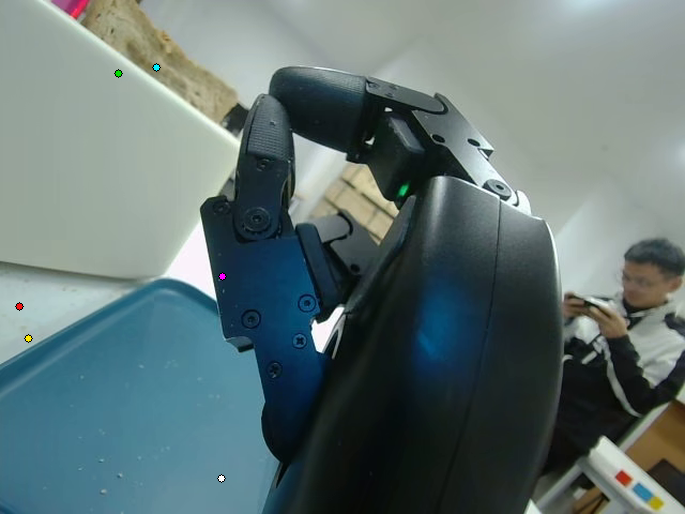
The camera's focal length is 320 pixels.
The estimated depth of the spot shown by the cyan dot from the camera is 0.25 m.
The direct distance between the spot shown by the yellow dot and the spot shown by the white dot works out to 0.14 m.
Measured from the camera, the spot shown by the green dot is 0.19 m away.
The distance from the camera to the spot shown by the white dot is 0.19 m.
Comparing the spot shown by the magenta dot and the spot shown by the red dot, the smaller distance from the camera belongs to the spot shown by the magenta dot.
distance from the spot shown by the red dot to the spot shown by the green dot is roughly 0.16 m
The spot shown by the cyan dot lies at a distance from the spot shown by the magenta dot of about 0.26 m.
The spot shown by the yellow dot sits 0.19 m from the camera.
